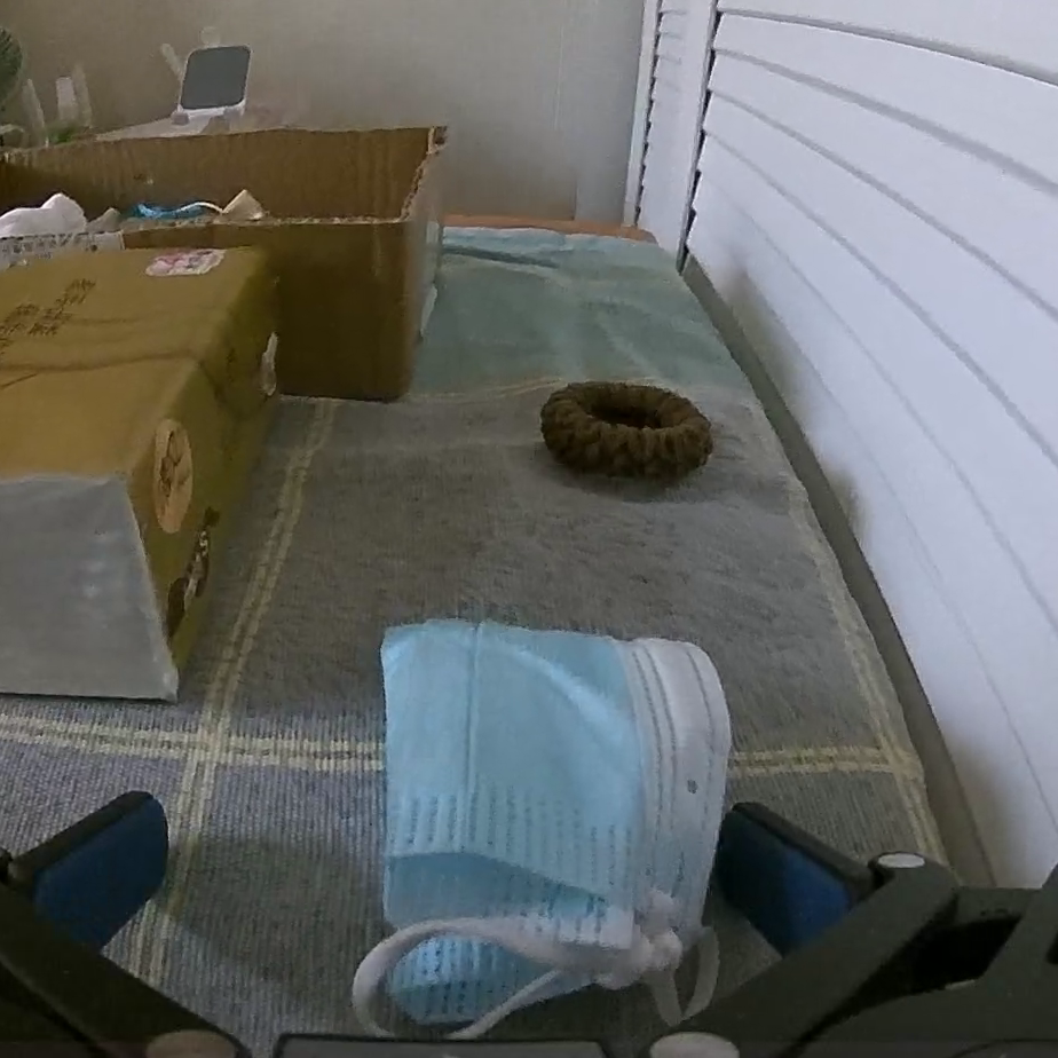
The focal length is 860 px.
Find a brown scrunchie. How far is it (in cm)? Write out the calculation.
Pixel: (630, 431)
Opposite edges: (541, 421), (711, 439)
Span in pixels = sqrt((711 - 541)^2 + (439 - 421)^2) = 171 px
Physical span ≈ 4.6 cm
Depth = focal length * physical span / span in pixels = 860 * 4.6 / 171 = 23.1 cm
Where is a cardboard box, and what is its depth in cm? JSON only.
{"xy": [349, 234], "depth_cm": 23.4}
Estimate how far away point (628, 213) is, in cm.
86.6
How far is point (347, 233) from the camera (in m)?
0.234
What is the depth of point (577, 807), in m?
0.115
